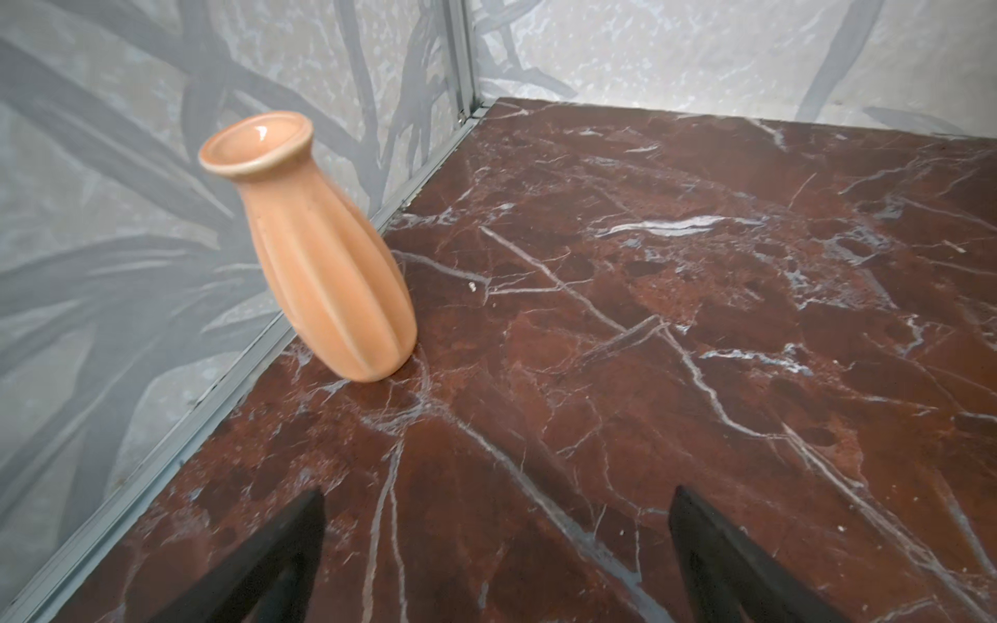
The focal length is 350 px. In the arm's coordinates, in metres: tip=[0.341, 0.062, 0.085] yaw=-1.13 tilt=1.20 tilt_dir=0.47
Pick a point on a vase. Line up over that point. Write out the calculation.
Vase: pixel (330, 269)
Where the gripper would land: (509, 563)
Error right in the picture ~ -0.067 m
Error up in the picture ~ 0.086 m
Picture right, in the arm's axes = (cos(yaw), sin(yaw)) = (cos(-1.13), sin(-1.13)) = (0.427, -0.904)
Picture up, in the arm's axes = (-sin(yaw), cos(yaw)) = (0.904, 0.427)
Move = error right * picture right + error up * picture up = -0.067 * (0.427, -0.904) + 0.086 * (0.904, 0.427) = (0.049, 0.097) m
New position = tip + move = (0.341, 0.062) + (0.049, 0.097) = (0.390, 0.159) m
Length of the move = sqrt(0.049**2 + 0.097**2) = 0.109 m
Already lined up (within 0.02 m)? 0.109 >= 0.02, so no
